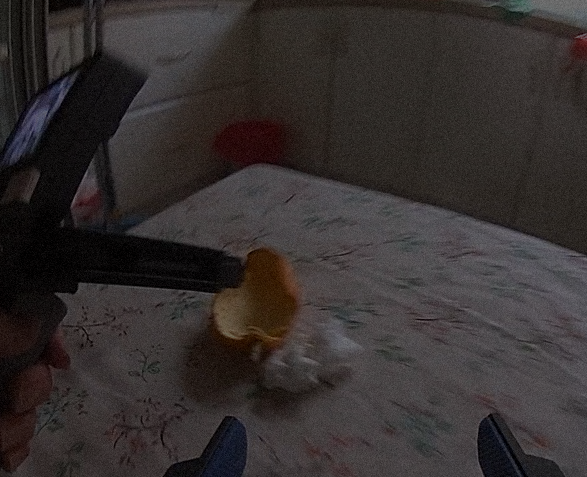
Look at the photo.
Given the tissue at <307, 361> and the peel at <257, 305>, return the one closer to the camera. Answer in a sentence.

Measured from the camera, the closer of the tissue at <307, 361> and the peel at <257, 305> is the tissue.

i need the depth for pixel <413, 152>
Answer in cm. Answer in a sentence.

From the lens, pixel <413, 152> is about 134.2cm away.

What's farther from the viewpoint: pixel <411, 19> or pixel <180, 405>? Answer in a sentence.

Between pixel <411, 19> and pixel <180, 405>, the more distant from the lens is pixel <411, 19>.

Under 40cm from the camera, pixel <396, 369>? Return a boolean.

True

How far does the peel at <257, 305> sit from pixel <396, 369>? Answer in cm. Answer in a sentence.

Taking depth into account, pixel <396, 369> and the peel at <257, 305> are 10.3cm apart.

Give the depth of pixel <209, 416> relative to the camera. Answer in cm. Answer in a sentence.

Pixel <209, 416> lies at roughly 21.5cm from the camera.

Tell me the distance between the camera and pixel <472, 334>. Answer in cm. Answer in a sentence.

The distance from the camera to pixel <472, 334> is 26.9cm.

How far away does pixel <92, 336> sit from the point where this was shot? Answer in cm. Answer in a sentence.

From the lens, pixel <92, 336> is about 27.7cm away.

